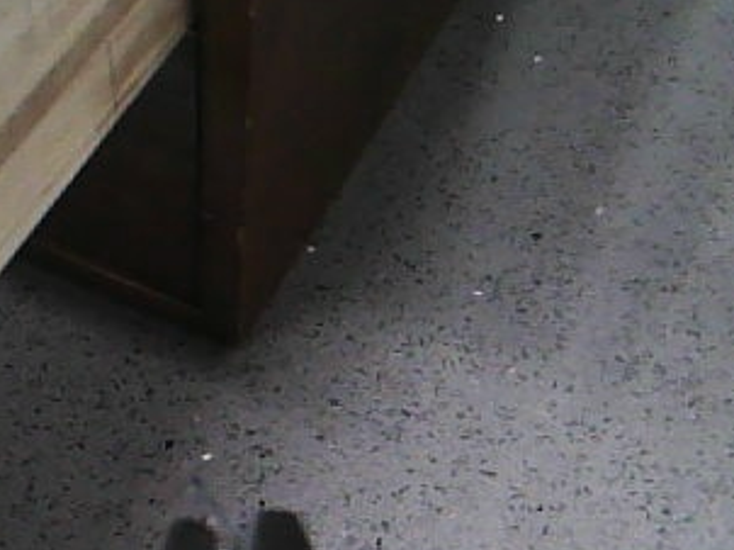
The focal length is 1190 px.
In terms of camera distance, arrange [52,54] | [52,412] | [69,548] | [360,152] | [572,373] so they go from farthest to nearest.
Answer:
[360,152] > [572,373] > [52,412] > [69,548] > [52,54]

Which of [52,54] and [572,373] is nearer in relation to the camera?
[52,54]

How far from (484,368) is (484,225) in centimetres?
5.5

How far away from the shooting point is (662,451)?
0.34 meters

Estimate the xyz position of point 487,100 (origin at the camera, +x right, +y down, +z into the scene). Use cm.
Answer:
(4.1, -6.0, 41.9)

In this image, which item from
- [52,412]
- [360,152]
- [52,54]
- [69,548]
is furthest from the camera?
[360,152]

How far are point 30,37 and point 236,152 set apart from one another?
0.281 ft

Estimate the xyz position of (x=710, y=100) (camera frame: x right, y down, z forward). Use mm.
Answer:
(118, -60, 429)

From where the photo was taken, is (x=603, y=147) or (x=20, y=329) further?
(x=603, y=147)

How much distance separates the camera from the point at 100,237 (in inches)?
12.92

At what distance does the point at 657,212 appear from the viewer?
1.291 ft

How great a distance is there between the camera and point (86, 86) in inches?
8.81

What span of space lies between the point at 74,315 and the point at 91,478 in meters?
0.05

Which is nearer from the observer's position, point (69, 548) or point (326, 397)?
point (69, 548)

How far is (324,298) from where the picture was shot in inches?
14.12

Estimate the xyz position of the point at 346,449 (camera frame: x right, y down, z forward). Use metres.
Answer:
(-0.006, 0.048, 0.327)

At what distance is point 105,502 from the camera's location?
31.0 centimetres

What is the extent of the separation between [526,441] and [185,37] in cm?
15.0

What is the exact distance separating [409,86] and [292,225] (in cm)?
9.9

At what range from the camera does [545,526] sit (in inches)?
12.60

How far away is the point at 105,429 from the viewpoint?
1.059 ft

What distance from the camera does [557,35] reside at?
1.459 feet

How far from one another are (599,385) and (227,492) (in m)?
0.11
